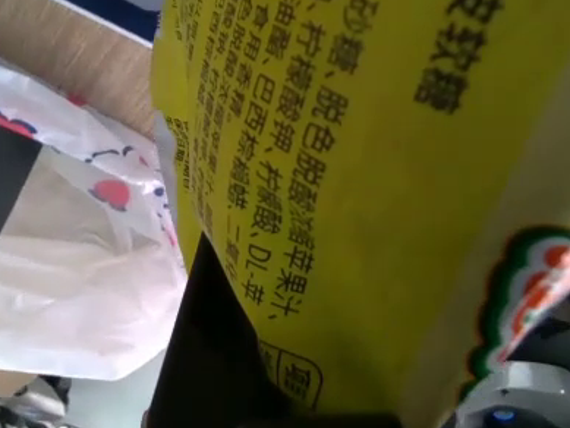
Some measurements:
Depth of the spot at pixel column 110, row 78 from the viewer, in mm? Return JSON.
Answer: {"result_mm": 278}
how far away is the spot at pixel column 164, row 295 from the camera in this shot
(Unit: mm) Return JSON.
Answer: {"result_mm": 342}
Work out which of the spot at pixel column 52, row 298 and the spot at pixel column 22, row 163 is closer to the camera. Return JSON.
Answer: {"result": "spot at pixel column 22, row 163"}
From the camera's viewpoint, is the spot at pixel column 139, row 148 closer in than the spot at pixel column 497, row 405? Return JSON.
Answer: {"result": true}
